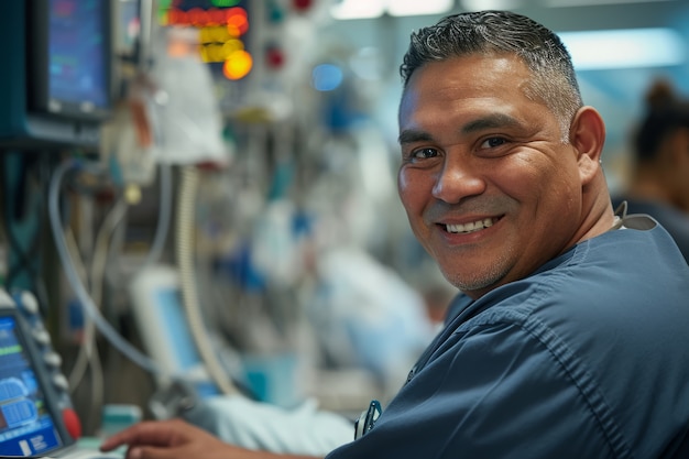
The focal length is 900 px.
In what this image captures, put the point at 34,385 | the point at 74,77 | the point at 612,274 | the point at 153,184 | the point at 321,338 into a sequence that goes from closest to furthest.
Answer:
the point at 612,274, the point at 34,385, the point at 74,77, the point at 153,184, the point at 321,338

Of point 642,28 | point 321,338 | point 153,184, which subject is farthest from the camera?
point 642,28

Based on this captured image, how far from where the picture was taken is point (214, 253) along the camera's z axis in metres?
4.58

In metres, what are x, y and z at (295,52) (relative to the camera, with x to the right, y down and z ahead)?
(-0.22, -0.81, 4.11)

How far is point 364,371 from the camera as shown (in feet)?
16.5

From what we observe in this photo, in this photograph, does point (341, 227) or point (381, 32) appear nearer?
point (341, 227)

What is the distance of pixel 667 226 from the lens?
117 inches

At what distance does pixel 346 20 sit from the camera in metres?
8.29

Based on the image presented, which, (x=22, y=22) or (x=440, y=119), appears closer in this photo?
(x=440, y=119)

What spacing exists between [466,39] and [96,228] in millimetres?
1784

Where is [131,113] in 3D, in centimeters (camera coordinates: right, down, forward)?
(-61, -33, 256)

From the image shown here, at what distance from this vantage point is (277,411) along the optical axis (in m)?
2.14

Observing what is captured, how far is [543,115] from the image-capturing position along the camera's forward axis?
149cm

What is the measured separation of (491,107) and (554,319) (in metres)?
0.40

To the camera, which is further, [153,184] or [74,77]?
[153,184]

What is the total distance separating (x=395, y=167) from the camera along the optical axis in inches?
270

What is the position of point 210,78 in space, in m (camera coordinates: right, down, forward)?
(-0.48, -0.54, 3.24)

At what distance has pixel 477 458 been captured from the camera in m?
1.21

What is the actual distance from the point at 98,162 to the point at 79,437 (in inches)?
30.3

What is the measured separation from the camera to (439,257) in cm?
160

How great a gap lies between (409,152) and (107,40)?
3.42ft

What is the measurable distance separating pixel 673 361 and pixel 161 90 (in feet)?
5.86

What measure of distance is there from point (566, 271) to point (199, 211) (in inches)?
124
